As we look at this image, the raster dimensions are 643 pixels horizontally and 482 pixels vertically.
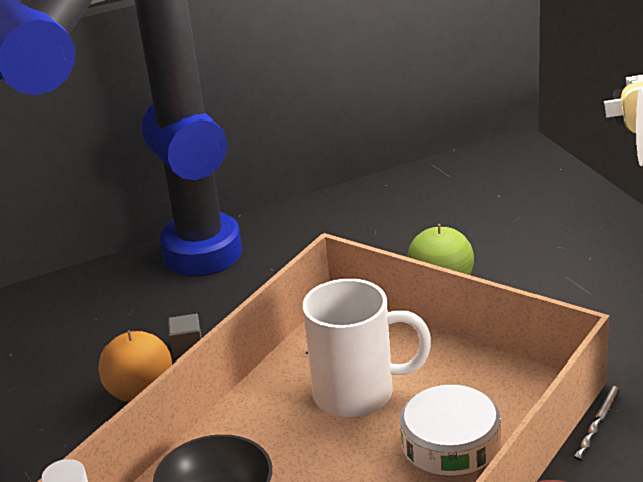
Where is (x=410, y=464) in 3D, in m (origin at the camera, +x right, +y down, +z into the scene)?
(0.075, 0.188, 1.056)

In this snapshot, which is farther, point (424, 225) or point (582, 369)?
point (424, 225)

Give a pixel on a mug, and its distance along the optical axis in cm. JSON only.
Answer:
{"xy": [355, 349], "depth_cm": 107.5}

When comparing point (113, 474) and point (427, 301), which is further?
point (427, 301)

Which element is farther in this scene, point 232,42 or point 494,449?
point 232,42

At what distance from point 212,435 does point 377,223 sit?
0.402 m

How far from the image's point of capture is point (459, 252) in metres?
1.233

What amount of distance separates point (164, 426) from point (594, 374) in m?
0.376

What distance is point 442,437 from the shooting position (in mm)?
1029

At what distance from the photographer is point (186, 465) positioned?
1.057 metres

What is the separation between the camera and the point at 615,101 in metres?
1.287

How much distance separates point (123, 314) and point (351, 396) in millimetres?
296

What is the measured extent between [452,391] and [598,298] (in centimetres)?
23.7

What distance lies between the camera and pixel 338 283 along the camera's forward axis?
1.120 m

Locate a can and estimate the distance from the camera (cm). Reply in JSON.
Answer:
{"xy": [450, 430], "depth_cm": 103.6}

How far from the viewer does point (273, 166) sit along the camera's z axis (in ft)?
4.652

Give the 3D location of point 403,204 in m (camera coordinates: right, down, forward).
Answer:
(0.092, -0.041, 1.417)

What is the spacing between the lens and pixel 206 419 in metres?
1.128

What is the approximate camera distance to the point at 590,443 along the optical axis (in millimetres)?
1058
